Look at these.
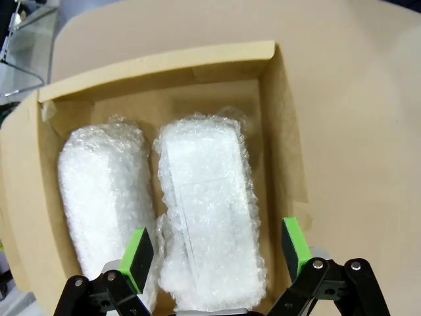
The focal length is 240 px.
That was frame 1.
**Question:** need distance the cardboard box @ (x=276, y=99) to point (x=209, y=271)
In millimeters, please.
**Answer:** 132 mm

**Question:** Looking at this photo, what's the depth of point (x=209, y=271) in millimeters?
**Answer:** 156 mm

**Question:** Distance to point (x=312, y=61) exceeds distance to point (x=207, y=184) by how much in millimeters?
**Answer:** 63 mm

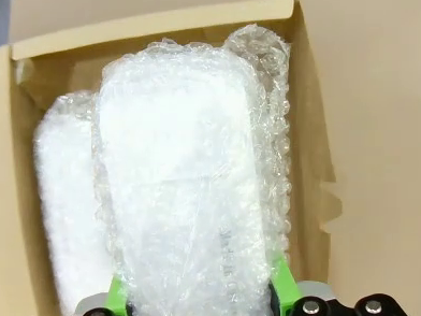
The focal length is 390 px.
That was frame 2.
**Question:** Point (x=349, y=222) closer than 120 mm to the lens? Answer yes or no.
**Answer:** no

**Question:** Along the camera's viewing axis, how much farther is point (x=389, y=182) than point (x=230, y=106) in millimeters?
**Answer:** 174 mm

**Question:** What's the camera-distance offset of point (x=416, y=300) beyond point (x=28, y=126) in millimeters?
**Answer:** 44 mm

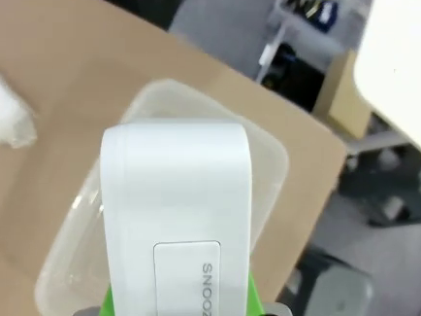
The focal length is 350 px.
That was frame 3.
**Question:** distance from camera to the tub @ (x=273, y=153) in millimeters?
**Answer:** 441 mm

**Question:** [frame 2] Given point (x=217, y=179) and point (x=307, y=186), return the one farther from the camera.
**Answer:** point (x=307, y=186)

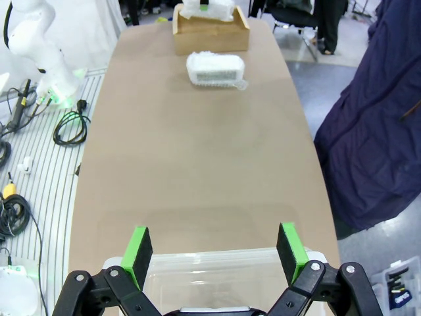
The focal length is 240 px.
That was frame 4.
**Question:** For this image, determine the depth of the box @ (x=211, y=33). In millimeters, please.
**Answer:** 674 mm

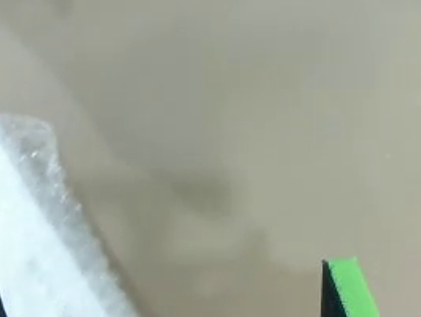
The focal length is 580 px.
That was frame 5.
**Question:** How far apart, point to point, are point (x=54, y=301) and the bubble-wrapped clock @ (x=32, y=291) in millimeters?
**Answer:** 8 mm

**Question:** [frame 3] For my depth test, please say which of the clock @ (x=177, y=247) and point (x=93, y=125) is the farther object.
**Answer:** point (x=93, y=125)

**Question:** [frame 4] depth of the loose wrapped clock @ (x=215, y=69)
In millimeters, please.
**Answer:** 601 mm

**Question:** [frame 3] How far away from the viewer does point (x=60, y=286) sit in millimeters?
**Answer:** 410 mm

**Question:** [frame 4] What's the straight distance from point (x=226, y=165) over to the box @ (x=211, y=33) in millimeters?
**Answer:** 431 mm

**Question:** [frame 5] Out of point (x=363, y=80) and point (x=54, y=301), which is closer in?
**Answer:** point (x=54, y=301)

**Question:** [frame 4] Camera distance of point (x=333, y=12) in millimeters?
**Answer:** 1766 mm

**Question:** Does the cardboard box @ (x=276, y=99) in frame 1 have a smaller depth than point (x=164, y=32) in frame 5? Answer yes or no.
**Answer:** yes

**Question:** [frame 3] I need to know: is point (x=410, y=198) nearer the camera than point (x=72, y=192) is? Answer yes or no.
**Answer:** no

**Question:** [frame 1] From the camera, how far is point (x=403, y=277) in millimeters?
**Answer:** 228 mm

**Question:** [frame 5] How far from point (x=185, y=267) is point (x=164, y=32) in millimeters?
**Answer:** 116 mm

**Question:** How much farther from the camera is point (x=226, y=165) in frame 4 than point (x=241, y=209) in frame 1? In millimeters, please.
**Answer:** 392 mm

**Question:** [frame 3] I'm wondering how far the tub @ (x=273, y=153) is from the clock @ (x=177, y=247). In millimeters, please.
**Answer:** 352 mm

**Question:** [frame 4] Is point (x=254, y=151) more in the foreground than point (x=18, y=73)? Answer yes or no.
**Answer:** yes

